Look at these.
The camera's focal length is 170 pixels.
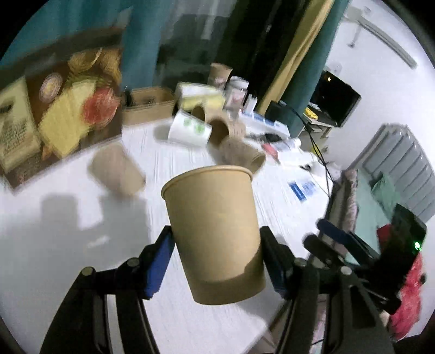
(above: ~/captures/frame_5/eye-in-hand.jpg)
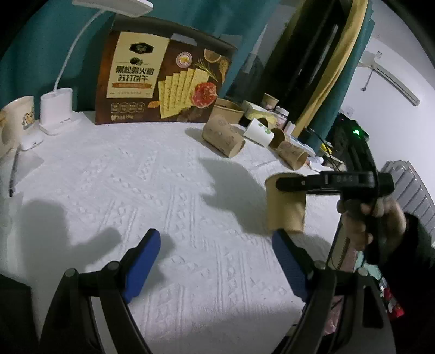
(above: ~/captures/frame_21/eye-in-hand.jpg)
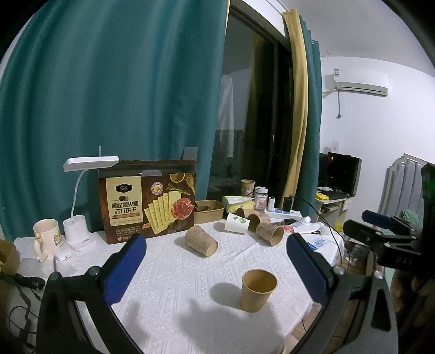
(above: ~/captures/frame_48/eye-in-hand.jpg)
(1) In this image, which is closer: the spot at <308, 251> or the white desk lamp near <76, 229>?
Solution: the spot at <308, 251>
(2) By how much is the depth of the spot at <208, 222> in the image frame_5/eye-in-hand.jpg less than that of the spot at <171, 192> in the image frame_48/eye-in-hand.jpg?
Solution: 18.3 inches
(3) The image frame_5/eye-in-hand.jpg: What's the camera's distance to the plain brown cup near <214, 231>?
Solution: 3.5 inches
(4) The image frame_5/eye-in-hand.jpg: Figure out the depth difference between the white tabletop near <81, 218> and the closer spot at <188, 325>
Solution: 1.7 inches
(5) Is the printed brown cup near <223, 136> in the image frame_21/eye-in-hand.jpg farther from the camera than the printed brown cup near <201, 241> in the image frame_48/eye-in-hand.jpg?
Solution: no
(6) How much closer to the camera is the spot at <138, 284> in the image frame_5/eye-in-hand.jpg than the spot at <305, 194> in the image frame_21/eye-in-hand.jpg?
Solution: 6.5 inches
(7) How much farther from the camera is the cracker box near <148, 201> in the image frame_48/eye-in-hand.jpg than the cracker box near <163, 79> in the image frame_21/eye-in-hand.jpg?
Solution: 7.3 inches
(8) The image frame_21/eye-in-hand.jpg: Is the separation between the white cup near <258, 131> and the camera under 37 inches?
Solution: yes
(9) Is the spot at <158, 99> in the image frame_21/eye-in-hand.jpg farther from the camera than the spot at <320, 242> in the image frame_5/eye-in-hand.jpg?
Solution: yes
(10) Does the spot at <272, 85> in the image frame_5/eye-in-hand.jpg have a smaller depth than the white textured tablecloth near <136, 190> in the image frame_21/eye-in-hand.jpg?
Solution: no
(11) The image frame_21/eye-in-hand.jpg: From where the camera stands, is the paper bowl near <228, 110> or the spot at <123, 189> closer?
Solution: the spot at <123, 189>
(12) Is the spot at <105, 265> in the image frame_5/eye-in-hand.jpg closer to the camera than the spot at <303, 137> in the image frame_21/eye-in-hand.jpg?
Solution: yes
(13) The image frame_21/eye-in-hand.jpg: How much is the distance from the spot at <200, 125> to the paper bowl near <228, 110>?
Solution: 5.0 inches
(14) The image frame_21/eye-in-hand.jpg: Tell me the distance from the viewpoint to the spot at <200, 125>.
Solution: 19.0 inches
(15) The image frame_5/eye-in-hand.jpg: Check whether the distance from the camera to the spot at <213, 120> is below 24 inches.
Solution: yes
